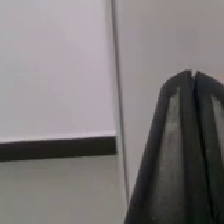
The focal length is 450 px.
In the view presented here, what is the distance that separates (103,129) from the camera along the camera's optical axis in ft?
3.988

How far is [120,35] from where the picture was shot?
0.617 m

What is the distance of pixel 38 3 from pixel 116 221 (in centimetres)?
56.5

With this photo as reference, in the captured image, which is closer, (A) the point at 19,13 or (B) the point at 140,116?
(B) the point at 140,116

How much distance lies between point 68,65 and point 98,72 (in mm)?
71

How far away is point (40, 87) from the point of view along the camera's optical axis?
1102mm

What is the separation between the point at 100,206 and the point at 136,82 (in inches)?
22.74

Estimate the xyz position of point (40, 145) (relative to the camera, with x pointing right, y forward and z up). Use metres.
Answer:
(-0.188, 1.241, -0.090)

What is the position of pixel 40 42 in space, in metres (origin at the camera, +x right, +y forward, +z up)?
(-0.152, 1.000, 0.151)

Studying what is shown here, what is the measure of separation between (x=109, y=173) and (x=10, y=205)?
0.267 meters

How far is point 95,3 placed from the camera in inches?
36.15

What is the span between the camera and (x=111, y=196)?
47.01 inches

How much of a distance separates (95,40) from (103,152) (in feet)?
1.262

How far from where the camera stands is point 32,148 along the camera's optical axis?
49.19 inches

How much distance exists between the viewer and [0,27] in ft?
3.188

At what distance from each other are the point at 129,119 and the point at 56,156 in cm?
57.0

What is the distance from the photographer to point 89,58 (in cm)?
104.0

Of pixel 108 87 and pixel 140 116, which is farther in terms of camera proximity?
pixel 108 87

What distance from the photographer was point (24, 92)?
110.8 centimetres

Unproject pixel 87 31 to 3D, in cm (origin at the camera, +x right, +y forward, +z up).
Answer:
(-5.1, 98.1, 17.4)
